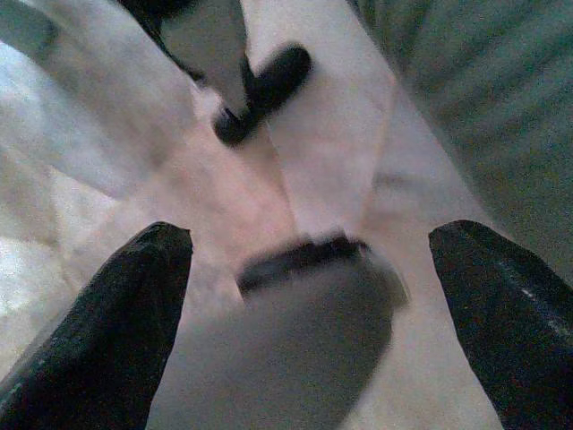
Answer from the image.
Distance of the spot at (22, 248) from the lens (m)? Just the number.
0.693
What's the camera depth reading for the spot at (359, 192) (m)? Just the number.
0.611
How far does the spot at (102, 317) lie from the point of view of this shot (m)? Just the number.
0.060
